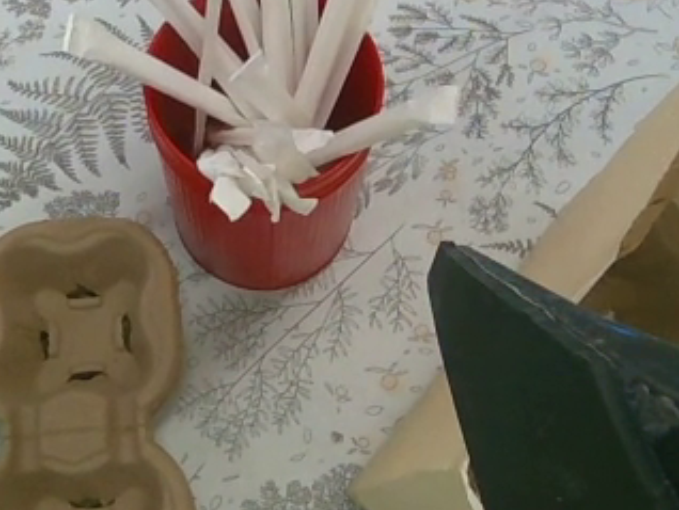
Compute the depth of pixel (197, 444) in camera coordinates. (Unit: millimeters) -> about 456 millimeters
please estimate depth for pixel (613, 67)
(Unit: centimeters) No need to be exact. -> about 55 centimeters
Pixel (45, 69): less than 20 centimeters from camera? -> no
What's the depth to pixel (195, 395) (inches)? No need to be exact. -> about 18 inches
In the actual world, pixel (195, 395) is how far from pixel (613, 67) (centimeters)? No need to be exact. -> about 33 centimeters
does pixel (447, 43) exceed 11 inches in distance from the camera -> yes
